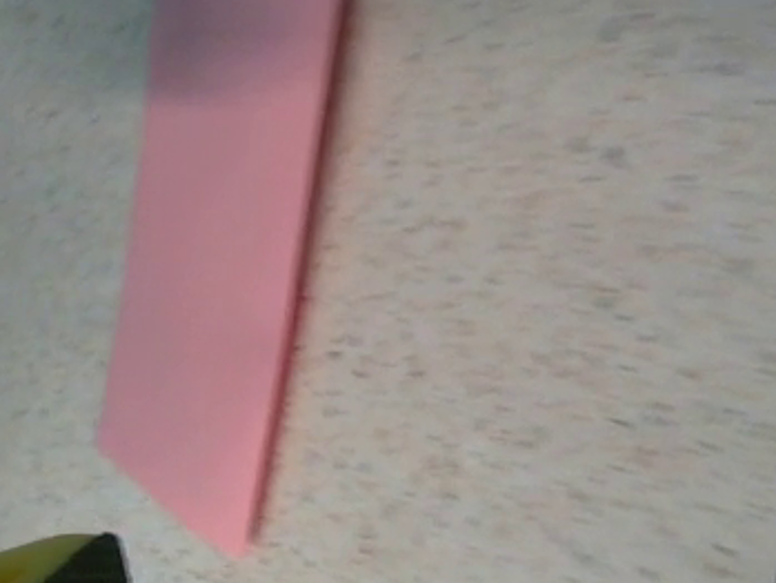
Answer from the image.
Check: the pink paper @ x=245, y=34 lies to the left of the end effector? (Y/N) Y
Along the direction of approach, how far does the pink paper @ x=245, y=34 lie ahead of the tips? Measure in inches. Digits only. 9.3
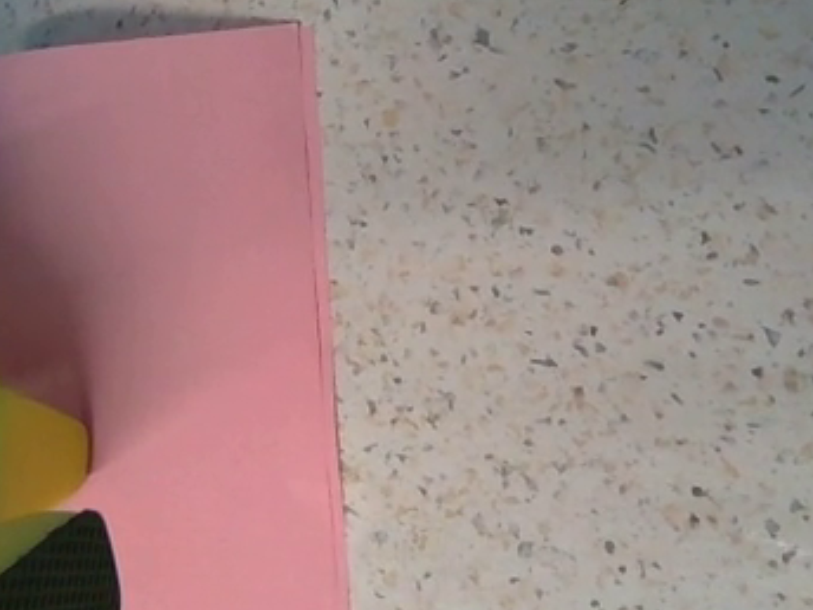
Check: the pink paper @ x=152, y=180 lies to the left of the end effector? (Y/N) Y
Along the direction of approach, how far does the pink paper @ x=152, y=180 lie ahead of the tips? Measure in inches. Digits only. 5.7
